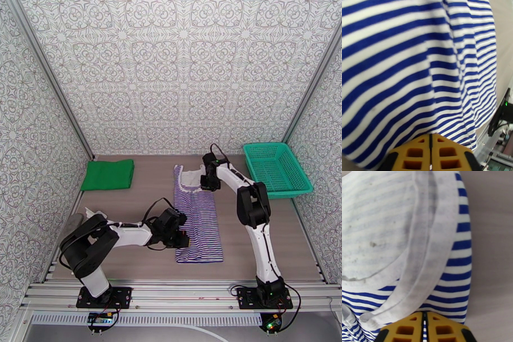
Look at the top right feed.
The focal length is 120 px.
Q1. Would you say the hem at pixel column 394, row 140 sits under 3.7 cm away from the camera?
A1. No.

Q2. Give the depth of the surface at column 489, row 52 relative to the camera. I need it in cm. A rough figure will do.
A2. 14 cm.

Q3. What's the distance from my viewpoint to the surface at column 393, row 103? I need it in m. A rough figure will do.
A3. 0.06 m.

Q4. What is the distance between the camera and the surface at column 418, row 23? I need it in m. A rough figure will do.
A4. 0.06 m.

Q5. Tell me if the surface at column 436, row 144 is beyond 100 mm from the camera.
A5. No.

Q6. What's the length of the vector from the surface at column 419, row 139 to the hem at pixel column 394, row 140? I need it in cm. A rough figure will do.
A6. 2 cm.

